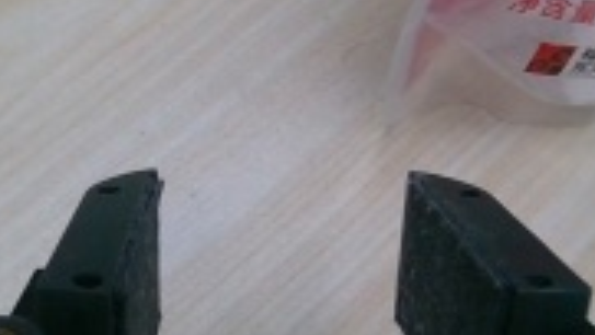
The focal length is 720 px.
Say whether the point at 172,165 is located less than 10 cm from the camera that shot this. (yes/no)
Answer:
no
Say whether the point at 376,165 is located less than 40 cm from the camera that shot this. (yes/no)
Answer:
yes
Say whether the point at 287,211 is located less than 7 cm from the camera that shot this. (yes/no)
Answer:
no
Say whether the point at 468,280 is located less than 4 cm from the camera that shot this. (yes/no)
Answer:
no
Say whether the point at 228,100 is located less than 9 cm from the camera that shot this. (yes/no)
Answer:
no
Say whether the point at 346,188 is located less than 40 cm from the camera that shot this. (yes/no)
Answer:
yes
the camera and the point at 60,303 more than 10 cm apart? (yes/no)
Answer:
no
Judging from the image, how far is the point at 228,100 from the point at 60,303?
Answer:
10.3 cm
